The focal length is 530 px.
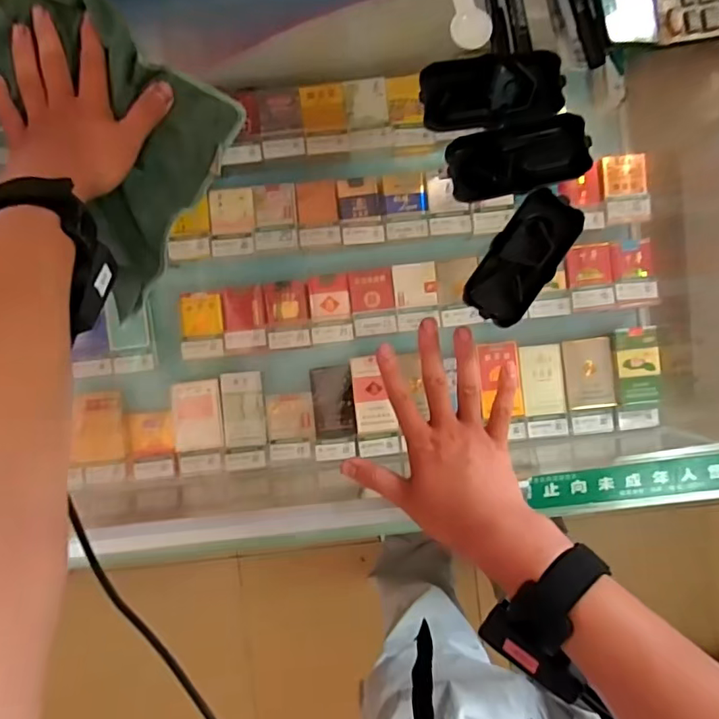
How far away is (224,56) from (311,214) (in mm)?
225

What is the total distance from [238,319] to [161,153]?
11.11 inches

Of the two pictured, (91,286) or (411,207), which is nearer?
(91,286)

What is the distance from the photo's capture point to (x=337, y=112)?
67.1 cm

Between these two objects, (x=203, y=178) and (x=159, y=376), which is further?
(x=159, y=376)

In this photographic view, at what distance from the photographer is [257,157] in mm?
678

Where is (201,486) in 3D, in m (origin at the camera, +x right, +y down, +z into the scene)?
(-0.211, 0.170, 0.703)

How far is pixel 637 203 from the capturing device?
667 mm

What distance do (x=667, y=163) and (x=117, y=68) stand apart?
123.4 cm

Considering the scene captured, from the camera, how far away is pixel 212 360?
69.0 centimetres

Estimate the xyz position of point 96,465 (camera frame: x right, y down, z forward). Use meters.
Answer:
(-0.349, 0.140, 0.697)

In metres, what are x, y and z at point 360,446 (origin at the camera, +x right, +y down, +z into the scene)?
(0.001, 0.117, 0.708)

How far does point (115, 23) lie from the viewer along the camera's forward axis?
0.421m

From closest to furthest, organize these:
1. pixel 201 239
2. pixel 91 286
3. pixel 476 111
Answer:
1. pixel 91 286
2. pixel 476 111
3. pixel 201 239

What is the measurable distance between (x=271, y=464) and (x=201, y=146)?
41.8cm

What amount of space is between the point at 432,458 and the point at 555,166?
0.797 feet

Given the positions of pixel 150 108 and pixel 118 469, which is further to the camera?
pixel 118 469

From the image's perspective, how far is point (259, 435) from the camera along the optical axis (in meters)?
0.711

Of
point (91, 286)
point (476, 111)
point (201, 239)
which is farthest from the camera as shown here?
point (201, 239)

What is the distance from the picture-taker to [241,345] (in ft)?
2.250

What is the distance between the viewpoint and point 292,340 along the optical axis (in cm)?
68.3

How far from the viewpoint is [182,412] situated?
0.705 m

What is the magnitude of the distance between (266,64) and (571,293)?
0.492 metres
